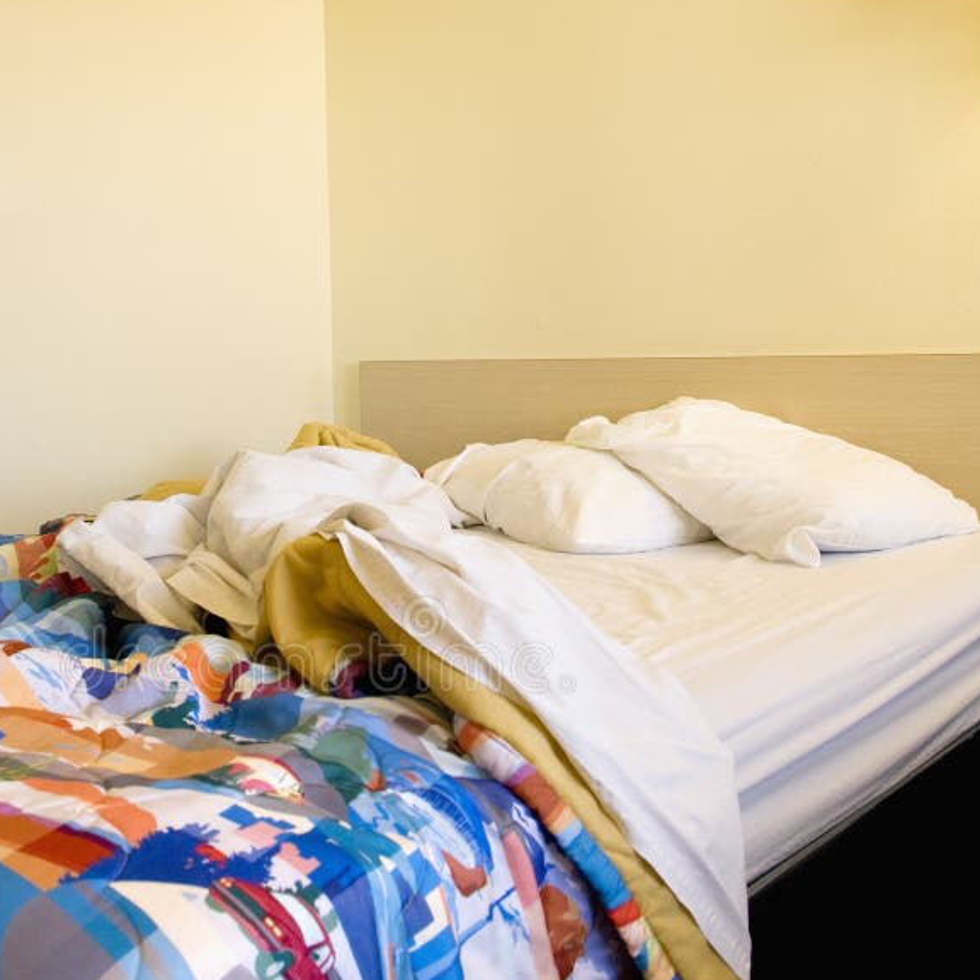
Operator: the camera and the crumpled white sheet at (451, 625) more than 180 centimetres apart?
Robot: Yes.
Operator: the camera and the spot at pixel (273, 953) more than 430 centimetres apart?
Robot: No.
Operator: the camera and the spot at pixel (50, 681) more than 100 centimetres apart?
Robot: Yes.
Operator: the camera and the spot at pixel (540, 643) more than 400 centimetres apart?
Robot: No.
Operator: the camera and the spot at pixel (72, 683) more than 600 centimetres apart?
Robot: No.
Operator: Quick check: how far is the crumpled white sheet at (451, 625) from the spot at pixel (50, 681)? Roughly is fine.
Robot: I get 77 centimetres.
